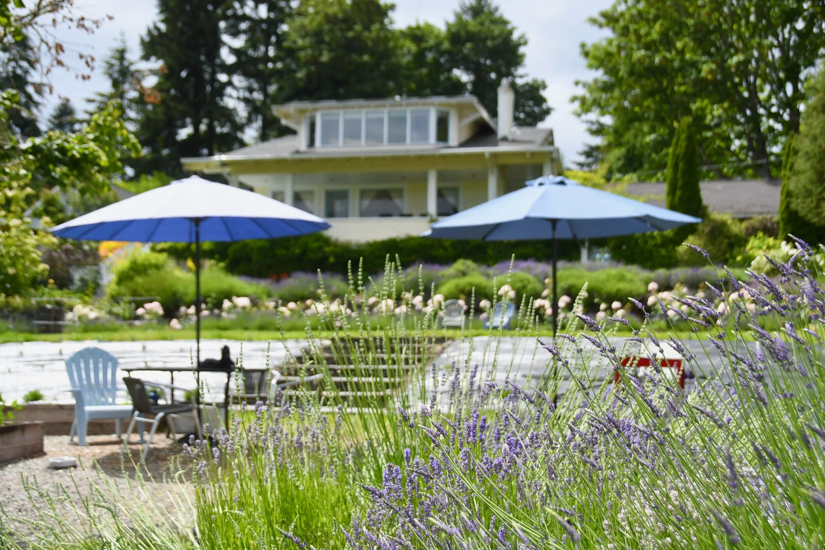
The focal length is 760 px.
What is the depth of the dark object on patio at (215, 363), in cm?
673.4
